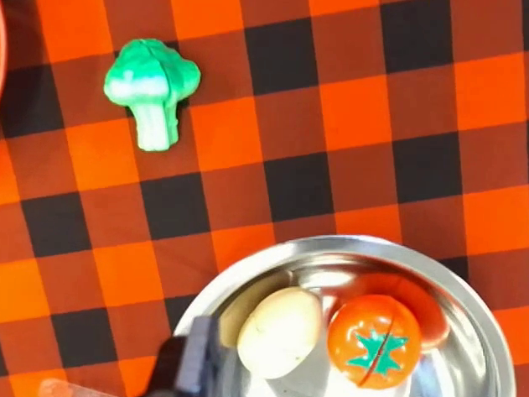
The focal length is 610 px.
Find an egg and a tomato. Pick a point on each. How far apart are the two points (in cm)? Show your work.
Egg: at (281, 334), depth ≈ 38.0 cm
Tomato: at (374, 342), depth ≈ 36.9 cm
Offset across the image ≈ 5.6 cm
Depth offset = 38.0 - 36.9 = 1.1 cm
Straight-line distance = sqrt(offset across the image^2 + depth offset^2) = sqrt(5.6^2 + 1.1^2) = 5.7 cm
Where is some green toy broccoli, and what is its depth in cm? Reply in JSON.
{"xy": [152, 93], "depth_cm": 33.1}
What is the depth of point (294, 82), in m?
0.376
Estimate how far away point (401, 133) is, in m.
0.379
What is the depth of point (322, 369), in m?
0.414
